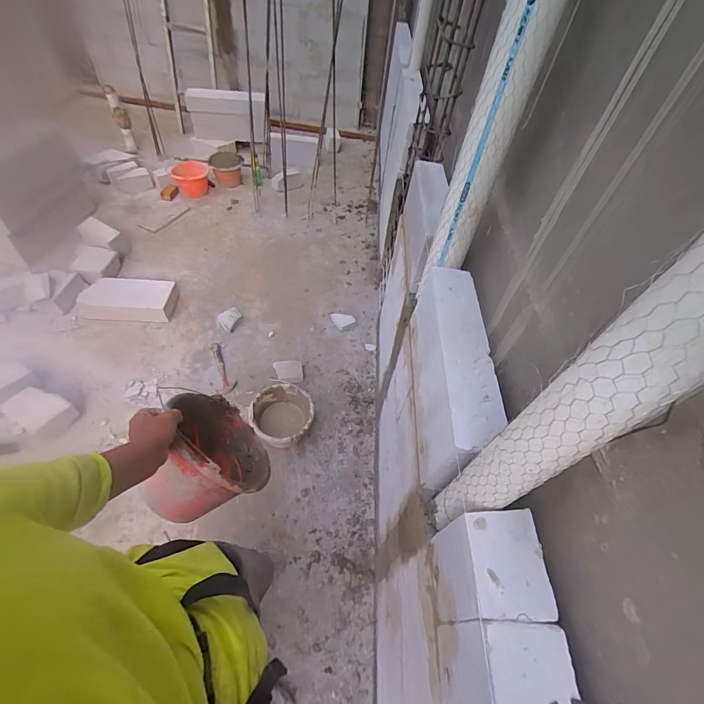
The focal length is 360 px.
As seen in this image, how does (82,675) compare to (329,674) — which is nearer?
(82,675)

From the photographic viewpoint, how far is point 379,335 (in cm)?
190.6

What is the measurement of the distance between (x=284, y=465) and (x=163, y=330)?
97.3 centimetres

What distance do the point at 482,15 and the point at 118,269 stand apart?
6.584ft

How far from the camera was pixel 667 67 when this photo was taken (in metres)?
0.426

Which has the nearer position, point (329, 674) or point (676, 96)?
point (676, 96)

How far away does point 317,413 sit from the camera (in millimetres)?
1610

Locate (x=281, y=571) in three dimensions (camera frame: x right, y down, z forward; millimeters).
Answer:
(-238, 734, 1208)

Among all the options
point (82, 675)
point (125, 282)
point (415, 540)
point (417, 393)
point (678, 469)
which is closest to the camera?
point (82, 675)

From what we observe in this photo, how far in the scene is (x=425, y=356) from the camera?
2.744 ft

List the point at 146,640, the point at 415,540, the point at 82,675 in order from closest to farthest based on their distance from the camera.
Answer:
the point at 82,675 → the point at 146,640 → the point at 415,540

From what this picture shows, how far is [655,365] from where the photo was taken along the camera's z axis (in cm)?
27.6

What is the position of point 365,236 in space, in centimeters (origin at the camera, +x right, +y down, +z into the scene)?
(9.1, -80.5, 251.4)

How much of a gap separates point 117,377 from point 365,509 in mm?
1273

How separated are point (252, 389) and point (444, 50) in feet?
4.829

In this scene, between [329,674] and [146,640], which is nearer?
[146,640]

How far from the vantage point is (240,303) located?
6.327 ft

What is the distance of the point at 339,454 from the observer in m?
1.495

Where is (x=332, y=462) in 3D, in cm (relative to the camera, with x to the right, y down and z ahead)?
(-8.1, 44.9, 147.1)

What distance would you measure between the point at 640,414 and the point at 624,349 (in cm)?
6.6

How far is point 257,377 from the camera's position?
67.26 inches

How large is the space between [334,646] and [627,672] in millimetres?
958

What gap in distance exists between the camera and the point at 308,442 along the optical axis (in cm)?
151.3
